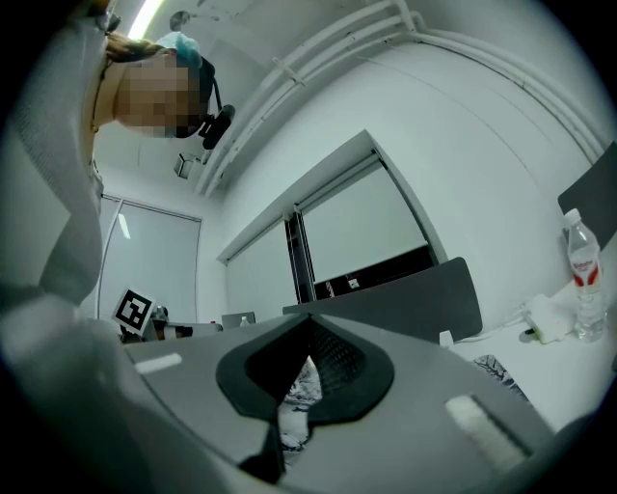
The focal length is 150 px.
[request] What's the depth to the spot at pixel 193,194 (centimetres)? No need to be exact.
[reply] about 173 cm
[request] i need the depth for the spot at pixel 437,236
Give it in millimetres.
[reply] about 416 mm
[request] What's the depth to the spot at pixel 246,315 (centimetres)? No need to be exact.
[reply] about 93 cm
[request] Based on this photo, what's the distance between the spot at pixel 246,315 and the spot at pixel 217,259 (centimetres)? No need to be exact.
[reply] about 114 cm
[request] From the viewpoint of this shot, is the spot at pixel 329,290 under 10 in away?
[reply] no
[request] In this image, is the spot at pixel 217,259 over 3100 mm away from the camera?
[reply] no
